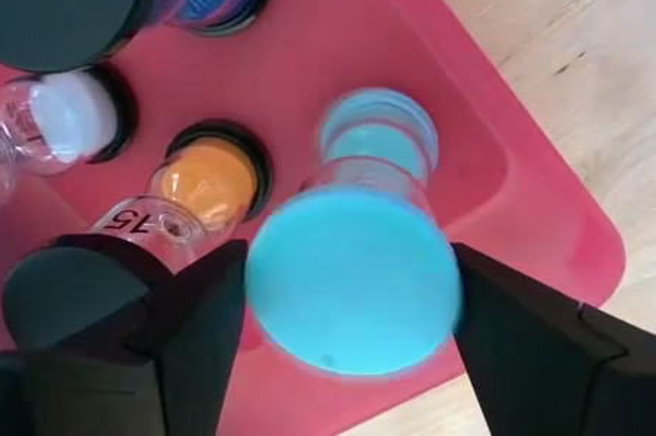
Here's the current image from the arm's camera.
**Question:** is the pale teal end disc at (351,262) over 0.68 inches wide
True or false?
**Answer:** true

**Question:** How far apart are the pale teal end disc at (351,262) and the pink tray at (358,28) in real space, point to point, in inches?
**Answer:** 4.3 inches

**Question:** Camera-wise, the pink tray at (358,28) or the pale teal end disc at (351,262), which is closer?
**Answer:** That's the pale teal end disc.

